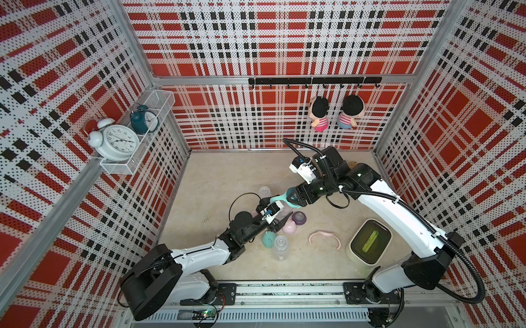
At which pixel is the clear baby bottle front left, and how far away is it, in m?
(280, 242), 0.746 m
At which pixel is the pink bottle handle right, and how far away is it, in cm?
(325, 233), 84.9 cm
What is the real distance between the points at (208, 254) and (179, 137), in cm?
82.6
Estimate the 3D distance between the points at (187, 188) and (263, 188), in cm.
46.2
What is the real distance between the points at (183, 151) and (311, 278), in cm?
99.2
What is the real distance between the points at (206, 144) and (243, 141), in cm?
23.1
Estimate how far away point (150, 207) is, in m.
0.921
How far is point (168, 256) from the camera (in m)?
0.472
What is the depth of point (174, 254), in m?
0.473
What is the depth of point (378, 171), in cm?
115.0
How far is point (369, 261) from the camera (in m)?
0.772
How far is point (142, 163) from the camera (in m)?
0.862
